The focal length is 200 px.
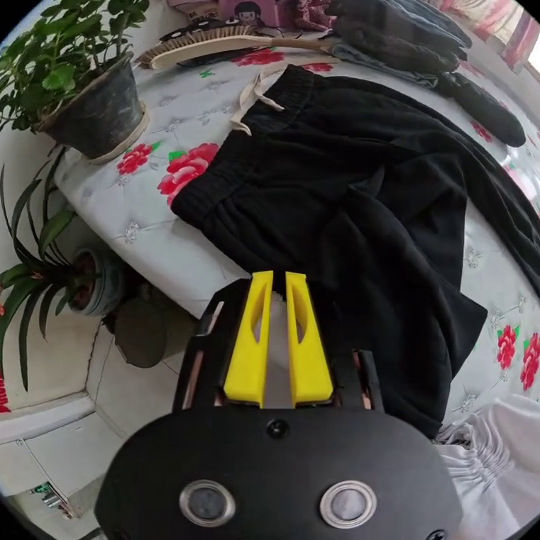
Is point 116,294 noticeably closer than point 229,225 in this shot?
No

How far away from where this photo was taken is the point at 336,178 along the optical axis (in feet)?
0.92

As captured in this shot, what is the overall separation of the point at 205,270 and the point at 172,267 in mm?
63

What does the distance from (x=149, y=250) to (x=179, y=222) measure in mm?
72

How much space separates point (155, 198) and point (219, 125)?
208mm

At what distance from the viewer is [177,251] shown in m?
0.31

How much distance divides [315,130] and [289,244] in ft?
0.74

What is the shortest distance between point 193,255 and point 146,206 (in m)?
0.15

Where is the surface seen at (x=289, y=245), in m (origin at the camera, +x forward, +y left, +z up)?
(0.256, -0.025, 0.031)

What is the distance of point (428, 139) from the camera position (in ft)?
0.86

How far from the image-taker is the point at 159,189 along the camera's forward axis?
1.094 feet

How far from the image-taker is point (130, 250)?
1.048ft

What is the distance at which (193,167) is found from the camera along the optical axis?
34.0 centimetres

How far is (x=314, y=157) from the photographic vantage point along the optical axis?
0.929 feet

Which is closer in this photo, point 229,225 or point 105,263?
point 229,225

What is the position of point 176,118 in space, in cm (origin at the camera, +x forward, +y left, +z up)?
(38.6, 24.0, 37.8)

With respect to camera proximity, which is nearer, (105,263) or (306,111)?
(306,111)

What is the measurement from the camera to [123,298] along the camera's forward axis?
0.89m

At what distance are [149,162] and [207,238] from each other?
26.7 cm

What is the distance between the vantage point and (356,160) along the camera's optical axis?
27.6cm

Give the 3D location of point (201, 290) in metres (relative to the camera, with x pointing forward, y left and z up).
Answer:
(0.293, 0.104, -0.031)
